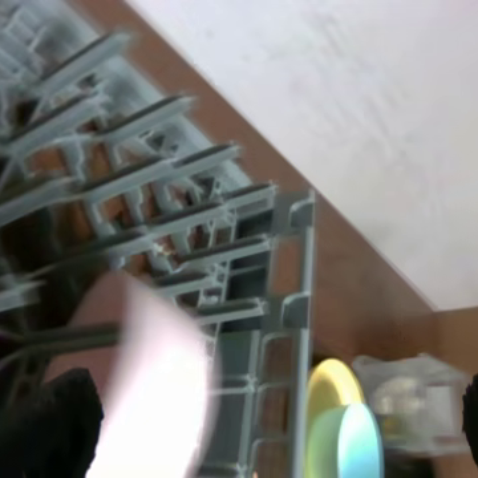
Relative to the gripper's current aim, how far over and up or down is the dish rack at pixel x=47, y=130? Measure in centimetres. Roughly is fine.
left 13, then up 2

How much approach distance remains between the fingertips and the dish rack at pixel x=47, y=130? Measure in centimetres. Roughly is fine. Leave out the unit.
17

